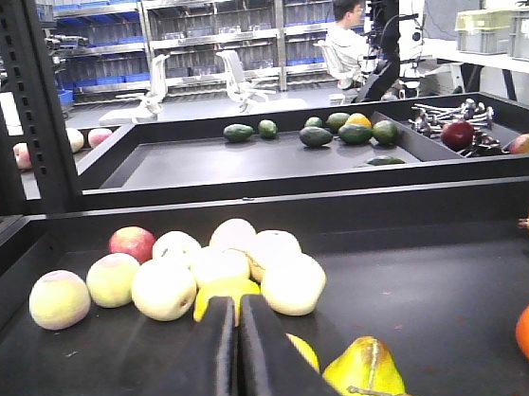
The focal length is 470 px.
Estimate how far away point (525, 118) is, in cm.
128.6
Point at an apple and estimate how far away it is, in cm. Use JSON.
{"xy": [59, 298], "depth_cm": 61.9}
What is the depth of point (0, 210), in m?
0.907
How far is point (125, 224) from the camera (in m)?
0.846
